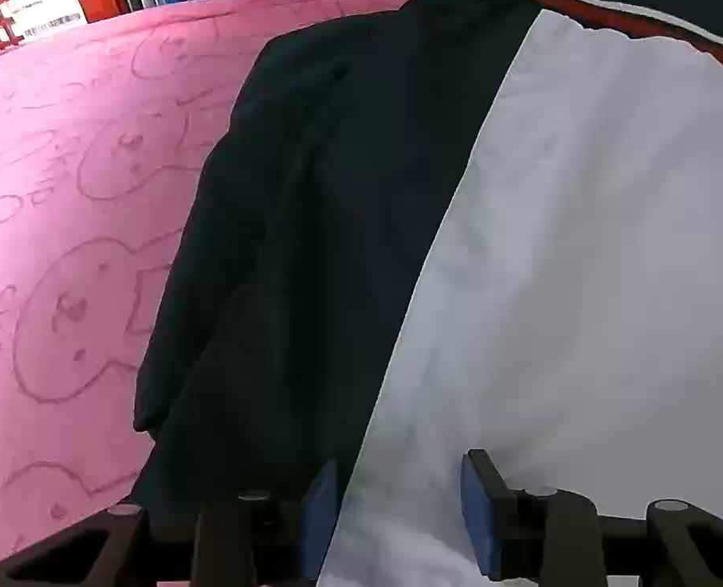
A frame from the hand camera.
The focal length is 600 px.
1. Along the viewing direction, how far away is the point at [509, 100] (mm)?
195
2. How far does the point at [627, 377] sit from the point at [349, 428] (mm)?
76
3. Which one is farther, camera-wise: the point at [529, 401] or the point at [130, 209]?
point at [130, 209]
